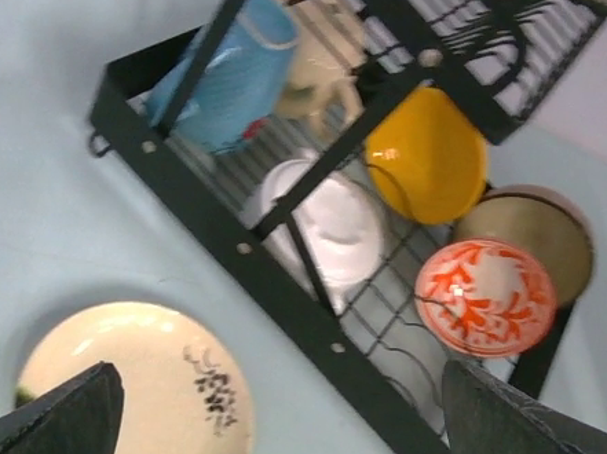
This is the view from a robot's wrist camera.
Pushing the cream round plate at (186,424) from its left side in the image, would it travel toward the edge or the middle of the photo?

the middle

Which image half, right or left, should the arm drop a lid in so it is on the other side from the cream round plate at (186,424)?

right

